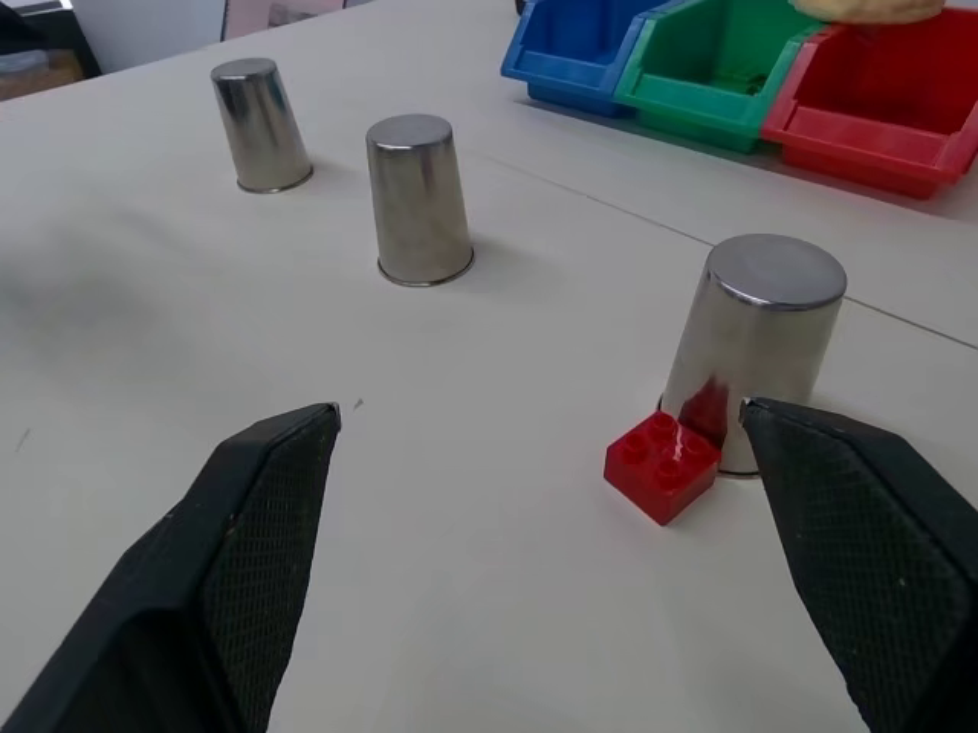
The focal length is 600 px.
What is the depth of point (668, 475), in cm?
20.5
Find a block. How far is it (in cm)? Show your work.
Location: (660, 464)
Endpoints: (626, 434), (698, 496)
Apparent span = √((698 - 626)² + (496 - 434)²) = 95 px
Physical span ≈ 3.4 cm
Distance from the camera = focal length · physical span / apparent span = 600 · 3.4 / 95 = 21.5 cm
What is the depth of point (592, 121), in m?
0.49
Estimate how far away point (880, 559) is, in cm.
6.8
